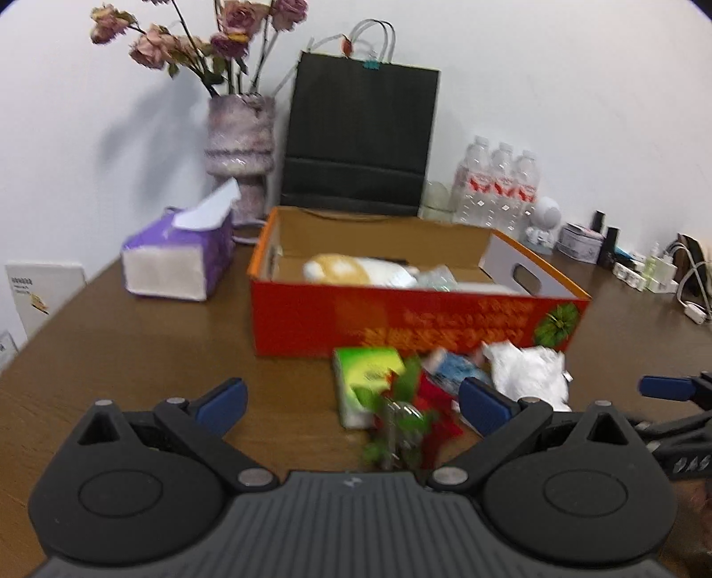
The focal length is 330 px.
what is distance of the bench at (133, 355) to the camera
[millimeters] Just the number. 237
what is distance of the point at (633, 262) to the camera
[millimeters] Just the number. 685
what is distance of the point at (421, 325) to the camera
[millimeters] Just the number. 264
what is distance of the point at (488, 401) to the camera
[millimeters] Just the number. 113
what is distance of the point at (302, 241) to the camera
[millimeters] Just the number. 446
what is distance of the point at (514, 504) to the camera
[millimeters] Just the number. 47
